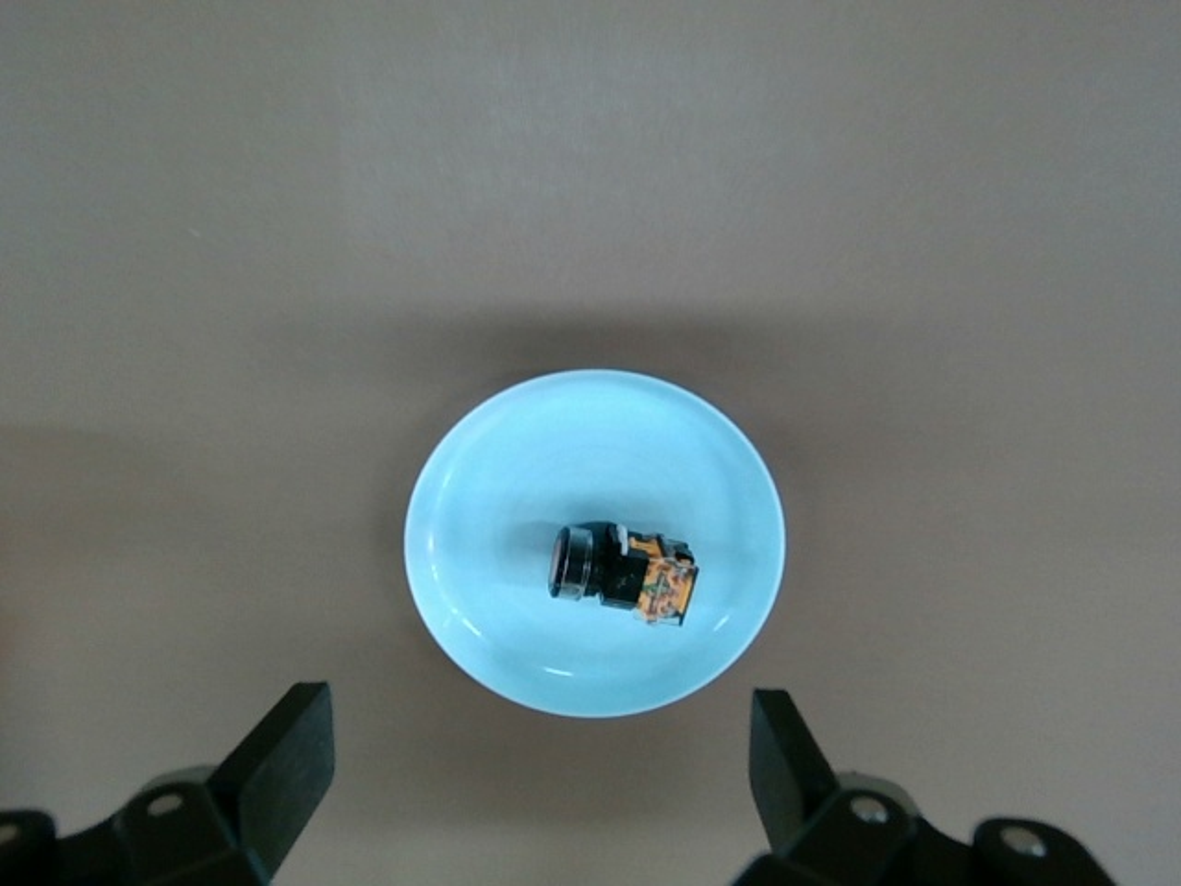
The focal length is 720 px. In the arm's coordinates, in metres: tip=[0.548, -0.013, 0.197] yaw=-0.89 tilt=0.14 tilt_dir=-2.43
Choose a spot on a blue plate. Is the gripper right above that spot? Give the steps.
Blue plate: pixel (593, 443)
Going straight down, the gripper lands at: (566, 469)
Error right in the image: about 0.013 m
Error up in the image: about 0.013 m
Image right, in the arm's axes = (cos(yaw), sin(yaw)) = (cos(-0.89), sin(-0.89)) = (0.629, -0.777)
Image up, in the arm's axes = (-sin(yaw), cos(yaw)) = (0.777, 0.629)
Move = error right * image right + error up * image up = 0.013 * (0.629, -0.777) + 0.013 * (0.777, 0.629) = (0.018, -0.002) m
Target = tip + move = (0.548, -0.013) + (0.018, -0.002) = (0.566, -0.015) m
Distance to move = sqrt(0.018^2 + (-0.002)^2) = 0.018 m
Lined up (within 0.02 m)? 0.018 < 0.02, so yes
